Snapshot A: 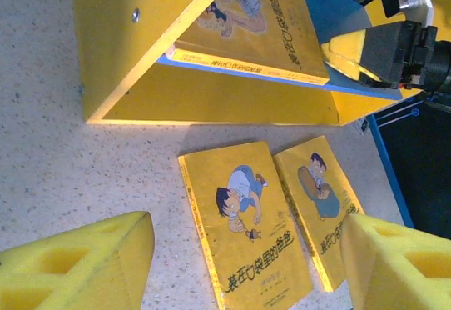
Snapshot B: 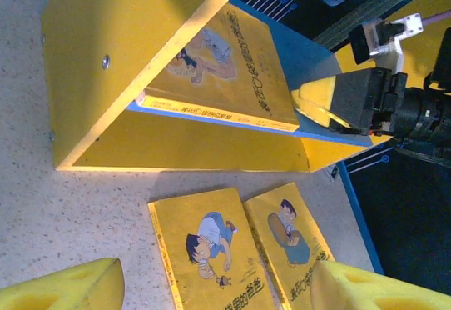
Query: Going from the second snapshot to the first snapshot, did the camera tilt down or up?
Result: Down.
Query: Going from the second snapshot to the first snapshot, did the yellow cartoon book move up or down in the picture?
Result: Up.
